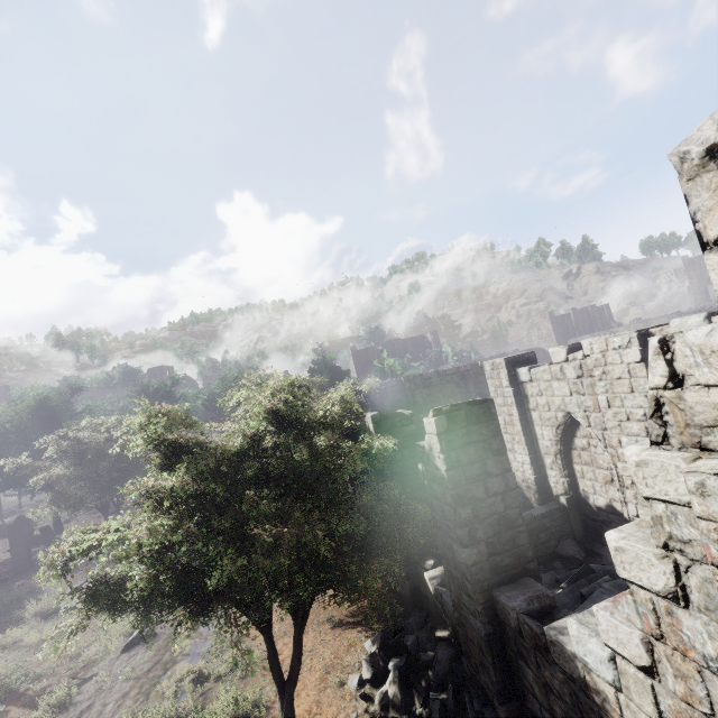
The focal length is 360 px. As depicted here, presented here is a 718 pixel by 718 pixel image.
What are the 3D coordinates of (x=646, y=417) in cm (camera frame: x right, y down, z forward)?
(628, 129, 784)

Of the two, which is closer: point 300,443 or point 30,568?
point 300,443

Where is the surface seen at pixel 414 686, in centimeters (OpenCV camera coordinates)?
(121, 714, 784)

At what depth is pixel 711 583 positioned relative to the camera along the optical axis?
2.84 m

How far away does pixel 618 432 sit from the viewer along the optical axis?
856 centimetres

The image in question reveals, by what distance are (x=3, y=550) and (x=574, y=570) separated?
41124mm

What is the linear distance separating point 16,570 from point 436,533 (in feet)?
98.3

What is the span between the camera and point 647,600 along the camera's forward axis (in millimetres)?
3408

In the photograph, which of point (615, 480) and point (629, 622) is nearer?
point (629, 622)

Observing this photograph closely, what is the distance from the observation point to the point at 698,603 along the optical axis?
9.74 ft

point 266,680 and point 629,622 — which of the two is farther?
point 266,680

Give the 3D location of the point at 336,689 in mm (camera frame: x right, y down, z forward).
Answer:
(-555, 7974, 8664)

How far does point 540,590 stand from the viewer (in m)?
6.00

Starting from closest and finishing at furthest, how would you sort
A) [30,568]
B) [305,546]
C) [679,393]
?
[679,393]
[305,546]
[30,568]

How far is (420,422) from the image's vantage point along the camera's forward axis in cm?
2148

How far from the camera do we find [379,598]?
763 centimetres

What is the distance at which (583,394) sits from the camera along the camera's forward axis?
974cm

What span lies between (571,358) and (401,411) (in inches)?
202

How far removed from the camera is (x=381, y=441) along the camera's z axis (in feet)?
30.3

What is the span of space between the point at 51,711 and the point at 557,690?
526 inches

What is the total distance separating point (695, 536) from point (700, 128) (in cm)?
302

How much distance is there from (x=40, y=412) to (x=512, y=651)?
40.2 metres

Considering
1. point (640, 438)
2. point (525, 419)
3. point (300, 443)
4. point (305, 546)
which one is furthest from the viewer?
point (525, 419)
